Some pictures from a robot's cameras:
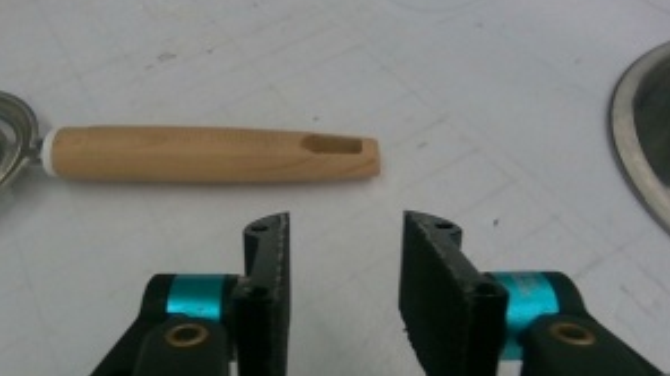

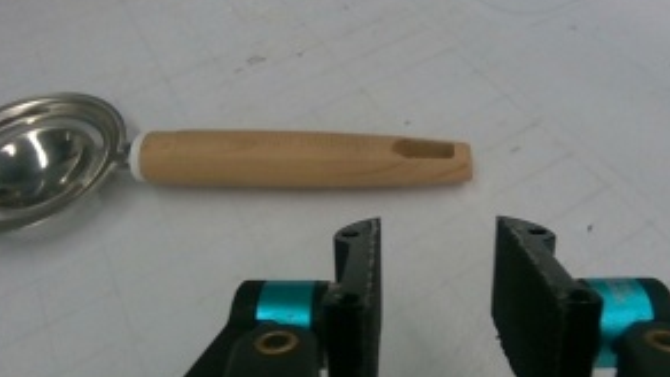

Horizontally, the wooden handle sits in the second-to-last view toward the left.
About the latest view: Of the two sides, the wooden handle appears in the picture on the left.
